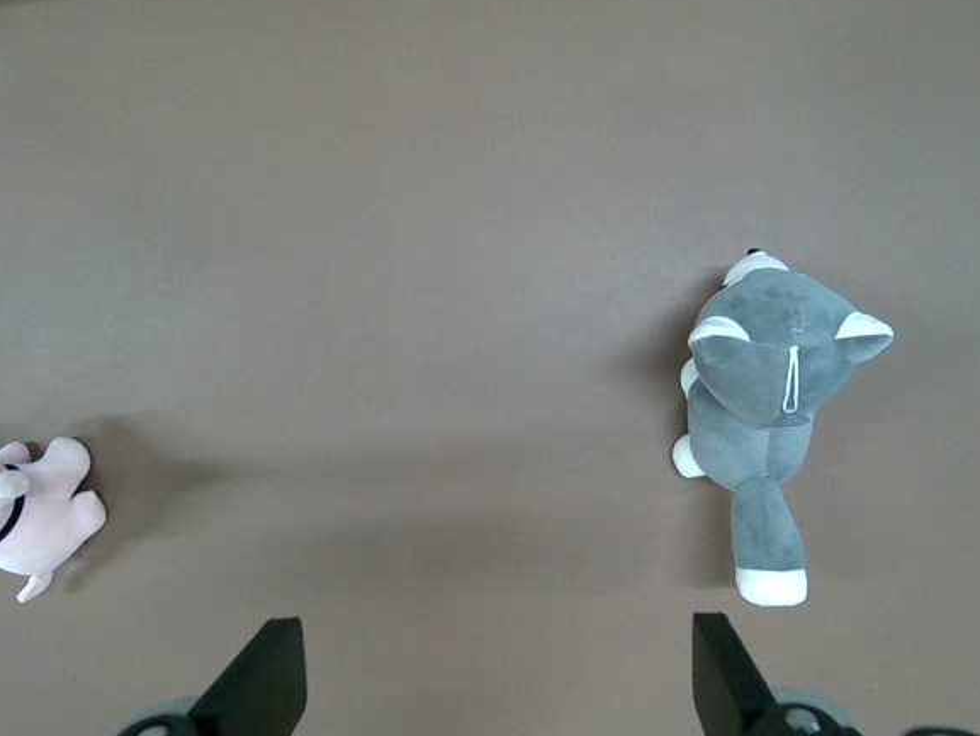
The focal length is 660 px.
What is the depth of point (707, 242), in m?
0.594
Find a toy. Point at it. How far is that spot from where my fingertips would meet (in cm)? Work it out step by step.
Where the fingertips would meet: pixel (499, 624), depth ≈ 16.4 cm
Toy: pixel (41, 522), depth ≈ 56.3 cm
Ahead = object depth - fingertip depth = 56.3 - 16.4 = 39.9 cm
Right of the fingertips ≈ -42.3 cm
Down from the fingertips ≈ 5.9 cm
Straight-line distance = √(ahead² + right² + down²) = √(39.9² + (-42.3)² + 5.9²) = 58.4 cm
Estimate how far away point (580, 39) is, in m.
0.587
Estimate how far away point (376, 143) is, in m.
0.597
